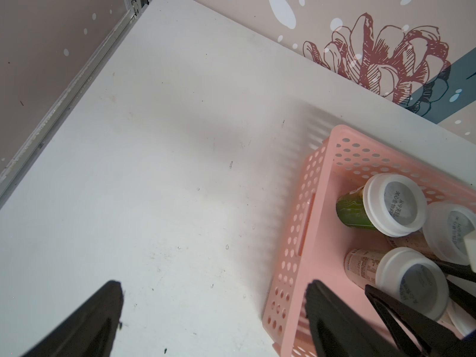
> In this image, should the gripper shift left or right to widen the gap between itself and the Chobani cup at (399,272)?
Left.
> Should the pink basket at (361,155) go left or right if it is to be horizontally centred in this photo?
Left.
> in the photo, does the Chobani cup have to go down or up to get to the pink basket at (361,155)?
Up.
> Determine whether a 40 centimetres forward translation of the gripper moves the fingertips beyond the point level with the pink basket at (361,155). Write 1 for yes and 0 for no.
1
